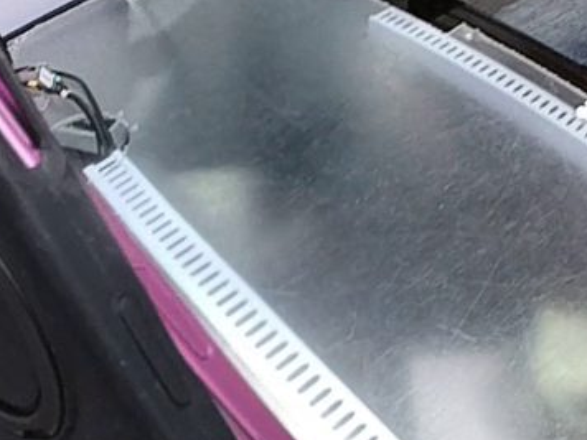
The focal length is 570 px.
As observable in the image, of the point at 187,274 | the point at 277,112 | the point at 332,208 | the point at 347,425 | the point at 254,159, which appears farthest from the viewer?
the point at 277,112

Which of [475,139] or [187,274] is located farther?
[475,139]

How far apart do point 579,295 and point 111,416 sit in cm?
39.0

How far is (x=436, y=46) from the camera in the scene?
593 mm

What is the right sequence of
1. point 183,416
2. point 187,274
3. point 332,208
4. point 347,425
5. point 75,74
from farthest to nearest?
1. point 75,74
2. point 332,208
3. point 187,274
4. point 347,425
5. point 183,416

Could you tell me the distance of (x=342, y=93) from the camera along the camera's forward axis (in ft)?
1.771

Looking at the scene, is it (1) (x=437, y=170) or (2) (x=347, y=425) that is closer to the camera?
(2) (x=347, y=425)

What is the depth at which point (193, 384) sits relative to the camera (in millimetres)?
84

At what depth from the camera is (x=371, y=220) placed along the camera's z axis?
1.430 feet

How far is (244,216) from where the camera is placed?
444 mm

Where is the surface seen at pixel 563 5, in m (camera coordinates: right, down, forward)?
(0.407, -0.323, 0.747)

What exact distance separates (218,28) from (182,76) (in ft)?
0.327

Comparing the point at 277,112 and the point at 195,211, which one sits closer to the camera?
the point at 195,211

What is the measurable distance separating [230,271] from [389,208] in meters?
0.135

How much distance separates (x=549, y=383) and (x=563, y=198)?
0.569ft

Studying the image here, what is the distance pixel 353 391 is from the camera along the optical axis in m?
0.347

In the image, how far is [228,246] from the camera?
1.393 ft

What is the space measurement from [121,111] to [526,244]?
39.4 centimetres

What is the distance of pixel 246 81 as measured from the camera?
55.9cm

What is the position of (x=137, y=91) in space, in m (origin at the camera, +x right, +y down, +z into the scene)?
(-0.159, -0.134, 0.558)

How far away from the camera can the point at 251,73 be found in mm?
569

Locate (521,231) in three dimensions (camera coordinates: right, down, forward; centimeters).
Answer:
(18.1, 0.7, 42.5)
